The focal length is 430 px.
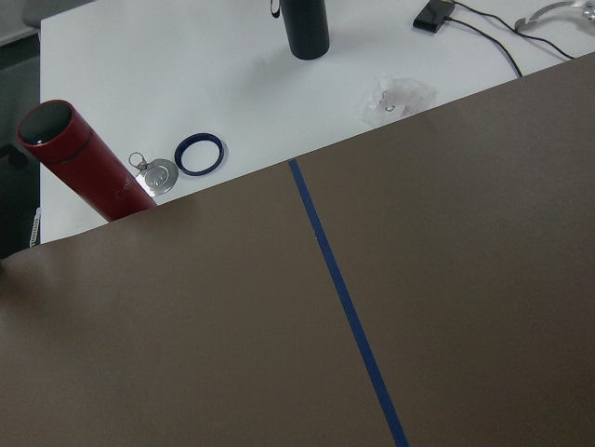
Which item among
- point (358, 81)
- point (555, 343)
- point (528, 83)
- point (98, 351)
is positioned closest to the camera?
point (555, 343)

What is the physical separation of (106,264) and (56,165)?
4.66 inches

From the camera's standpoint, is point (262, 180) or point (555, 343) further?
point (262, 180)

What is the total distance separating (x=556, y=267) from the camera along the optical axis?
0.411 m

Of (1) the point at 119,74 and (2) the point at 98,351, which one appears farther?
(1) the point at 119,74

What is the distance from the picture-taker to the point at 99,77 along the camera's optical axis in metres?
0.778

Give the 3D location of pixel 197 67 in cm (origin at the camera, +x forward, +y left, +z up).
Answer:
(74.5, 17.3, 27.2)

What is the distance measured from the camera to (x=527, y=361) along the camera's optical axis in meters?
0.381

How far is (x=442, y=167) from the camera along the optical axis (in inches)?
18.62

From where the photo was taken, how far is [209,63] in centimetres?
74.4

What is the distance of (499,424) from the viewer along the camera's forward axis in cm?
36.4

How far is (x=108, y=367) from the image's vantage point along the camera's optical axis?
43.2 cm

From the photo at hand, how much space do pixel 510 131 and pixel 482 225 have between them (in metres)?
0.122

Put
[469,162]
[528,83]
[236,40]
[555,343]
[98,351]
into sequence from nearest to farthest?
[555,343]
[98,351]
[469,162]
[528,83]
[236,40]

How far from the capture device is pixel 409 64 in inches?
26.36

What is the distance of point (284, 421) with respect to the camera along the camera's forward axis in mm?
389

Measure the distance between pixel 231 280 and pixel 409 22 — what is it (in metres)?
0.532

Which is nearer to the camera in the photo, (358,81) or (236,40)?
(358,81)

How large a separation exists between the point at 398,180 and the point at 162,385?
0.322m

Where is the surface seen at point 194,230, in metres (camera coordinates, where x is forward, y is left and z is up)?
(0.484, 0.115, -0.006)

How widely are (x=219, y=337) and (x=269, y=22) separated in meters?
0.577

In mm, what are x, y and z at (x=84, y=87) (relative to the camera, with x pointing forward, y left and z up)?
(773, 383, 248)

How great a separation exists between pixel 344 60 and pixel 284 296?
43.7 centimetres
